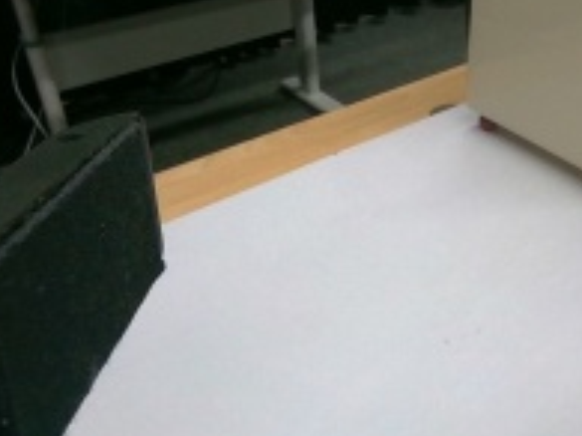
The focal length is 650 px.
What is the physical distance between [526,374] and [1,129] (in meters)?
1.696

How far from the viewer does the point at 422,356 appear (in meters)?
0.342

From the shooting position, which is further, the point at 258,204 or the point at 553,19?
the point at 258,204

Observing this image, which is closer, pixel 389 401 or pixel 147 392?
pixel 389 401

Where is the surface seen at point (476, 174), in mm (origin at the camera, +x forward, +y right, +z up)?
(481, 142, 33)

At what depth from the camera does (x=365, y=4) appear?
2.544m

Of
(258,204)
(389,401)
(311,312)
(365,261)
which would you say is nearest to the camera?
(389,401)

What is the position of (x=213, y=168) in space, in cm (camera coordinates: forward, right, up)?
(55.5, -6.2, 4.2)

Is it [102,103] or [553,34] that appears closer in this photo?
[553,34]

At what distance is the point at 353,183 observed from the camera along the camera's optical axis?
486mm

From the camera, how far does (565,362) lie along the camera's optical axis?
0.327m

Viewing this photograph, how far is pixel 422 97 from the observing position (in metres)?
0.635

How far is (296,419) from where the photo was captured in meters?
0.321

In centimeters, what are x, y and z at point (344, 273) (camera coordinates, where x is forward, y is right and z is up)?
(40.4, 3.4, -3.4)

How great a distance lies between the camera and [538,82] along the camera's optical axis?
44.8cm

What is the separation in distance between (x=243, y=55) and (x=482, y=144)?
1962mm

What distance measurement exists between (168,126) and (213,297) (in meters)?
1.693

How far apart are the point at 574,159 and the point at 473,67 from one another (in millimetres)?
116

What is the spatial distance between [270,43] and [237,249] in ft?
6.806

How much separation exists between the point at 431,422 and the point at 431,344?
0.050 meters

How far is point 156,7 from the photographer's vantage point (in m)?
2.072

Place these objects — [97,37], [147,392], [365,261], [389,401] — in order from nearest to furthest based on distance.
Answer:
1. [389,401]
2. [147,392]
3. [365,261]
4. [97,37]

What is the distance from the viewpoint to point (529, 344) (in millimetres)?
340
